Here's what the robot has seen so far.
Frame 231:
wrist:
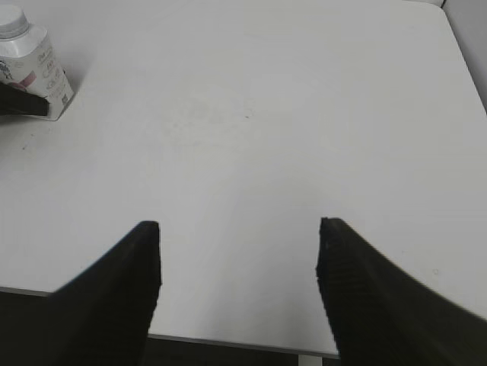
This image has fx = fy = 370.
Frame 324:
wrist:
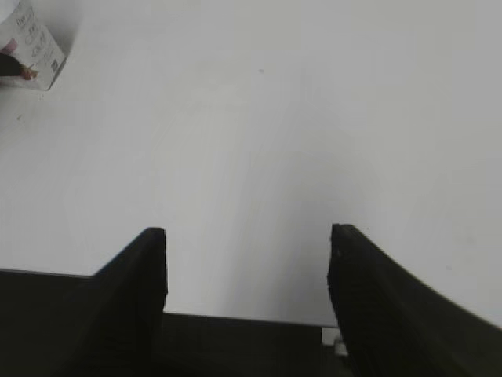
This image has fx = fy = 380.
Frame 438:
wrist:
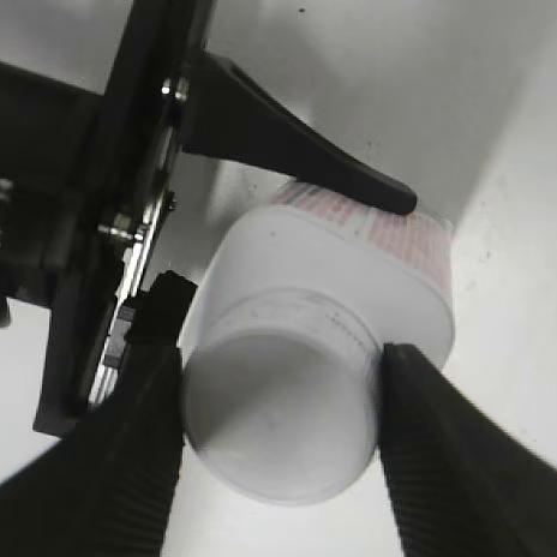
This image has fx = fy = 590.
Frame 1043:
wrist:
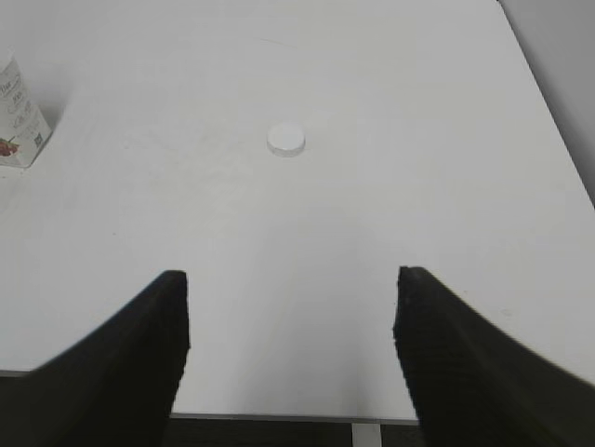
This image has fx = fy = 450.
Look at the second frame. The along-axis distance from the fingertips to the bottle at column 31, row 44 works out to 30cm.
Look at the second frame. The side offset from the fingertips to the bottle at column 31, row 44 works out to 20cm to the left.
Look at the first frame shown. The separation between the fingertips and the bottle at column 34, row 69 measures 37cm.
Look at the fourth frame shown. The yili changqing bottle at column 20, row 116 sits 39cm from the gripper's fingertips.
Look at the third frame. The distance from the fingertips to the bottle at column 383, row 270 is 3cm.
